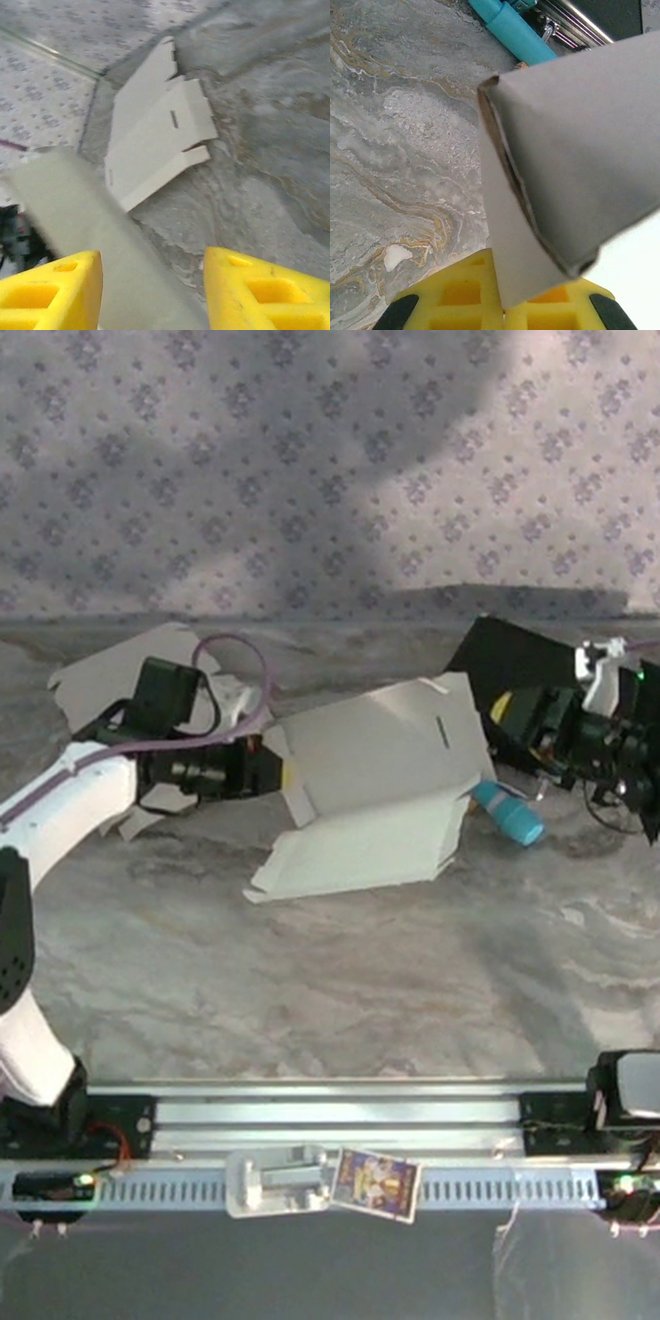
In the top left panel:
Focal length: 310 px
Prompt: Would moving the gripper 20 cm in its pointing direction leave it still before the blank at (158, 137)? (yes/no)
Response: yes

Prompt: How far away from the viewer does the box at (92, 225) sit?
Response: 11.8 cm

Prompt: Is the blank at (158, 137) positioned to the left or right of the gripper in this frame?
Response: right

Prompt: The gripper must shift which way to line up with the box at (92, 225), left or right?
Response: left

